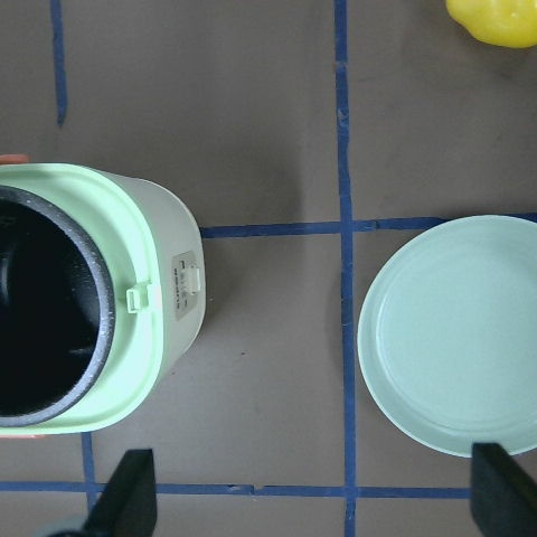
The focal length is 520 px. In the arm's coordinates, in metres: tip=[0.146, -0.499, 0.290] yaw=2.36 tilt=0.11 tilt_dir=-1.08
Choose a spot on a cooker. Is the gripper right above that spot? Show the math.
Cooker: at (34, 301)
Going straight down, the gripper lands at: (322, 314)
Gap right in the image ≈ -0.228 m
Gap up in the image ≈ 0.019 m
Image right, in the arm's axes = (cos(yaw), sin(yaw)) = (cos(2.36), sin(2.36)) = (-0.710, 0.704)
Image up, in the arm's axes = (-sin(yaw), cos(yaw)) = (-0.704, -0.710)
Move = gap right × image right + gap up × image up = -0.228 × (-0.710, 0.704) + 0.019 × (-0.704, -0.710) = (0.149, -0.174) m
Target = tip + move = (0.146, -0.499) + (0.149, -0.174) = (0.295, -0.673) m
Length of the move = √(0.149² + (-0.174)²) = 0.229 m
Lined up (within 0.02 m)? 0.229 ≥ 0.02, so no
